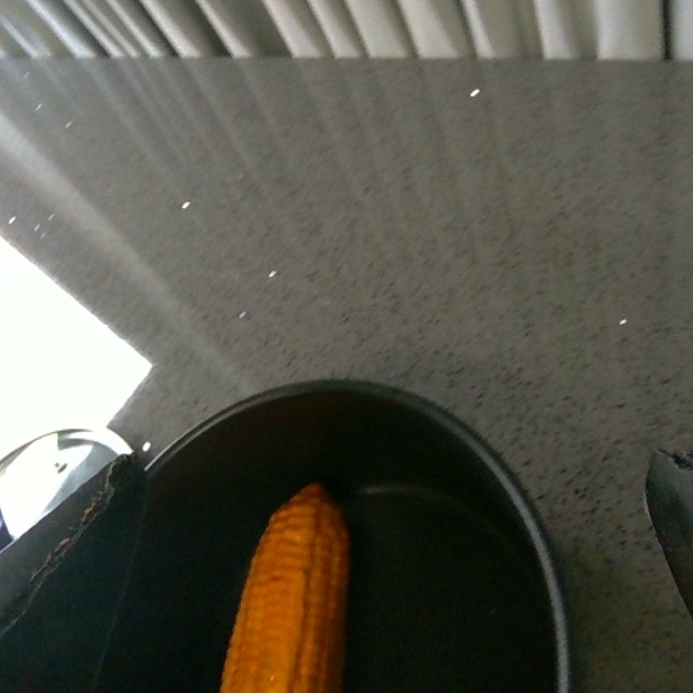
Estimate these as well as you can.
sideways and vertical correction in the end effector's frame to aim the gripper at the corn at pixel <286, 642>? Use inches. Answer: 0.9in left / 6.3in down
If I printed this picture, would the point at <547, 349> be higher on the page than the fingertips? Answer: Yes
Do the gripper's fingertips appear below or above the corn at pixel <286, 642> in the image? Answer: Above
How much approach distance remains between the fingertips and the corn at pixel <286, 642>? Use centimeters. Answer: Approximately 7.2cm
